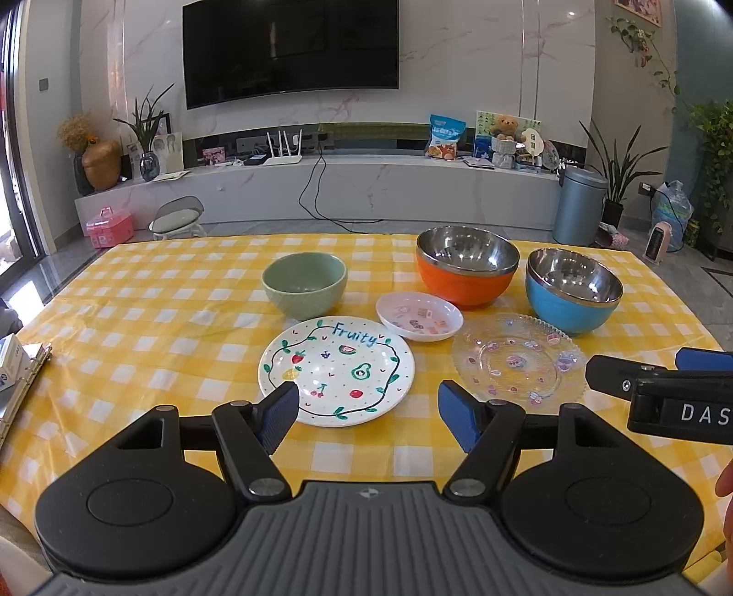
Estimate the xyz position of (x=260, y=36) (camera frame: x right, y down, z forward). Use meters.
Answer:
(-0.551, -1.393, 1.295)

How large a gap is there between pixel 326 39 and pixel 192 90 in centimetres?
79.7

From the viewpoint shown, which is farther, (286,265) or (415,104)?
(415,104)

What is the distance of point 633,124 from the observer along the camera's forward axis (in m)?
1.427

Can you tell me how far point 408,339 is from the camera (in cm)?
33.8

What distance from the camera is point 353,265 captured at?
0.488 m

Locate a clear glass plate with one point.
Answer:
(519,360)

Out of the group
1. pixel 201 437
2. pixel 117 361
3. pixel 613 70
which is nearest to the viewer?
pixel 201 437

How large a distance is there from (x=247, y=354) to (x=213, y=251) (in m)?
0.287

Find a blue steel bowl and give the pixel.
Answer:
(574, 290)

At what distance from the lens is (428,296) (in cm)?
40.1

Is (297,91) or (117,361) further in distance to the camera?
(297,91)

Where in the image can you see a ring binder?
[21, 381]

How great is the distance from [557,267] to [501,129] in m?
1.563

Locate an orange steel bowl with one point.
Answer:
[467,265]

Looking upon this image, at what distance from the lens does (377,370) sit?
313mm

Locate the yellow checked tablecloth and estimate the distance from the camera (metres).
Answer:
(138,321), 0.379 metres

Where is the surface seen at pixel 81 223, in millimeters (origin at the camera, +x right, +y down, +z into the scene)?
(-2040, -586, 1751)

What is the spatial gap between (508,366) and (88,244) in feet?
8.070

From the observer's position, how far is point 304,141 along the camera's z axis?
5.578 feet

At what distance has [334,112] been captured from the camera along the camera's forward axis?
5.330 ft

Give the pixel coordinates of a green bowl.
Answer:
(303, 285)

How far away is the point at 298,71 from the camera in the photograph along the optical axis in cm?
142.4
